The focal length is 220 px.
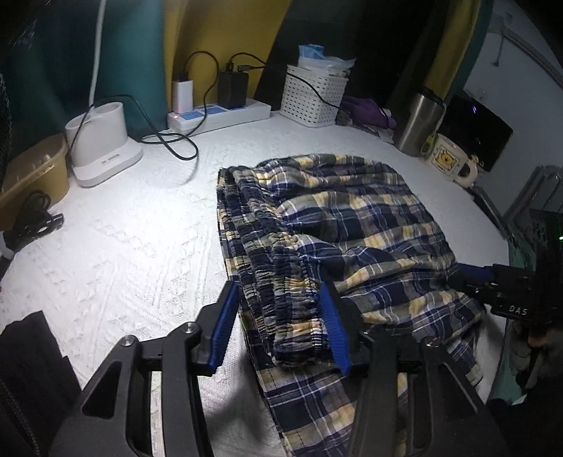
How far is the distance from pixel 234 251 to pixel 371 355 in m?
0.12

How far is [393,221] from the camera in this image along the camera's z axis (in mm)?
186

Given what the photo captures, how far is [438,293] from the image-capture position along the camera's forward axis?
0.14m

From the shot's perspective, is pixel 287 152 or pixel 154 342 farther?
pixel 287 152

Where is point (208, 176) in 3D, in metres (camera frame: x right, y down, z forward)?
(-0.082, -0.064, 0.233)

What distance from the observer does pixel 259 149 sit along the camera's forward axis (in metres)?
0.29

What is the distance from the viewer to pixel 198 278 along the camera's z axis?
15.0cm

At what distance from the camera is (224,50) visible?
25.8cm

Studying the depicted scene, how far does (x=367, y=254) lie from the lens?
144mm

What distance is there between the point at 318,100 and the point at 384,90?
1.660 feet

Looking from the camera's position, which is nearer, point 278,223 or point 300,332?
point 300,332

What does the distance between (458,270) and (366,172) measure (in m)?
0.15

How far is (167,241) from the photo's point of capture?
16.5 centimetres

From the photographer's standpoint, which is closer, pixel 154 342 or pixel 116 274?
pixel 154 342

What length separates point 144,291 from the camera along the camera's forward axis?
0.432 feet

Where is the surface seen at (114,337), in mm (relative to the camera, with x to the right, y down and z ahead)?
(-113, 72, 101)

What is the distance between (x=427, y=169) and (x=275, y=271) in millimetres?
472
